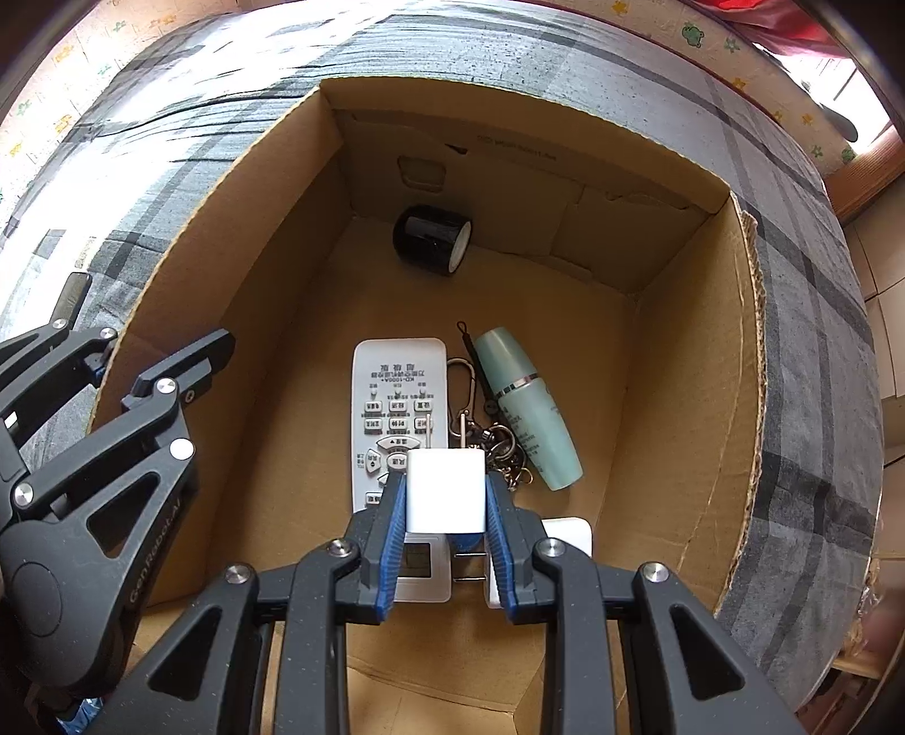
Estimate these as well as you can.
If the white remote and the white cube charger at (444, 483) were towed in a line straight toward the camera, would the white cube charger be in front?
yes
If a ripple spread out evenly in all directions from the camera, which object would it pass first, the white remote or the white cube charger?
the white cube charger
